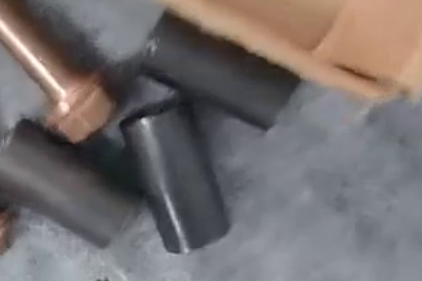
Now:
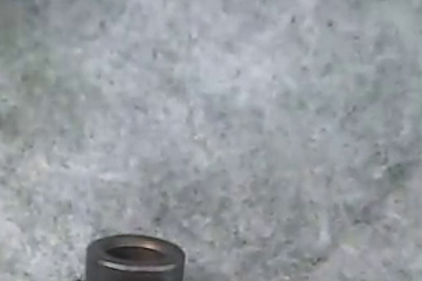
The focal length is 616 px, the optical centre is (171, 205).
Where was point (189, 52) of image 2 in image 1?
[361, 188]
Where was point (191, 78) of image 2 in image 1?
[355, 206]
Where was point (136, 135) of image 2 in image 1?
[302, 236]
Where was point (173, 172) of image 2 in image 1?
[319, 268]
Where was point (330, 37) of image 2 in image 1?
out of view
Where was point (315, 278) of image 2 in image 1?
out of view
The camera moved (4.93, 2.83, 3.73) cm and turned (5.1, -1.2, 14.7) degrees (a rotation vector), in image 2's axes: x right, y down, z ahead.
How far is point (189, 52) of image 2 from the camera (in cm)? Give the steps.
Same point in image 1: (361, 188)
Lens distortion: small
Corrected for the turn = (361, 188) rotated by (-5.1, 1.2, -14.7) degrees = (371, 193)
Shift in x = 371 - 189 = 182 px
Pixels from centre = 371 - 171 = 200 px
Depth = (focal length * move right - pixels from centre * move ahead) / shift = (616 * 4.93 - 200 * 3.73) / 182 = (3036.88 - 746) / 182 = 2290.88 / 182 = 12.6 cm
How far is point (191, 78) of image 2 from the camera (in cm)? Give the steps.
Same point in image 1: (355, 206)
Lens distortion: small
Corrected for the turn = (355, 206) rotated by (-5.1, 1.2, -14.7) degrees = (370, 212)
Shift in x = 370 - 191 = 179 px
Pixels from centre = 370 - 171 = 199 px
Depth = (focal length * move right - pixels from centre * move ahead) / shift = (616 * 4.93 - 199 * 3.73) / 179 = (3036.88 - 742.27) / 179 = 2294.61 / 179 = 12.8 cm
